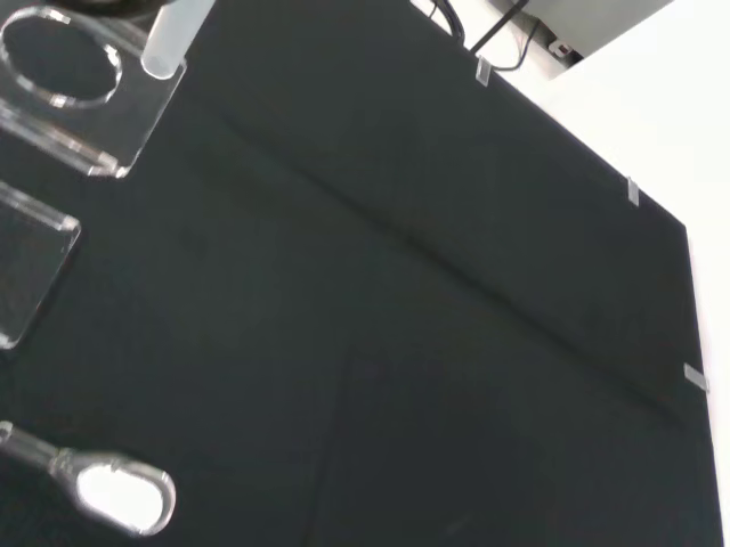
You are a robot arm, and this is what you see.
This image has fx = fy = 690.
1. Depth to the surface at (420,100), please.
Maybe 0.744 m.
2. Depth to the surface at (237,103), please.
Maybe 0.586 m.
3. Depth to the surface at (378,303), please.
Maybe 0.587 m.
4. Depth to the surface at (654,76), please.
Maybe 1.173 m.
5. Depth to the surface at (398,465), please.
Maybe 0.532 m.
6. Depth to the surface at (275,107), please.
Maybe 0.610 m.
